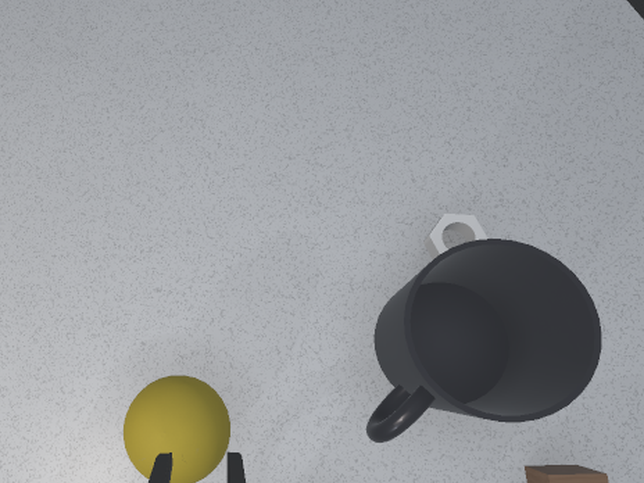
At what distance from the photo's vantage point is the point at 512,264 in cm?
28.3

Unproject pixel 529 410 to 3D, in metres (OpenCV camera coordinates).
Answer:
(0.095, 0.081, 0.248)

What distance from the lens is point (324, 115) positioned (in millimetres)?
387

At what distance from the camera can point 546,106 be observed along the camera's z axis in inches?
15.53

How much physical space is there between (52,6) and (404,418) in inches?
17.23

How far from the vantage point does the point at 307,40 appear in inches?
15.92

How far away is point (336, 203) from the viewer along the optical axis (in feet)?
1.21

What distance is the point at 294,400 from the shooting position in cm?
32.7

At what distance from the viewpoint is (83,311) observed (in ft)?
1.10

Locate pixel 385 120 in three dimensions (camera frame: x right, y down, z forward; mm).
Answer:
(43, -89, 387)

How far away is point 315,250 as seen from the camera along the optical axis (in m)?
0.36
